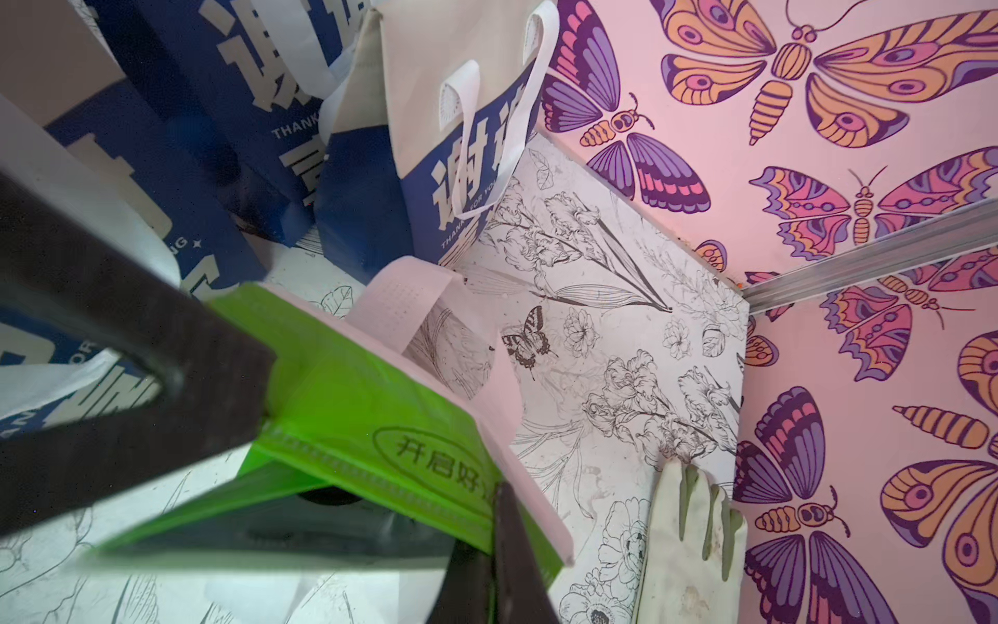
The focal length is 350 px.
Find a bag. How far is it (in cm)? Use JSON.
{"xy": [424, 124], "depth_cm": 19.5}
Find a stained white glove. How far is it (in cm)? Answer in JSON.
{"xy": [694, 562], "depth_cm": 40.5}
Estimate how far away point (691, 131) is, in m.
0.492
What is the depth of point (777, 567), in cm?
43.1
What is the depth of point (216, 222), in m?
0.245
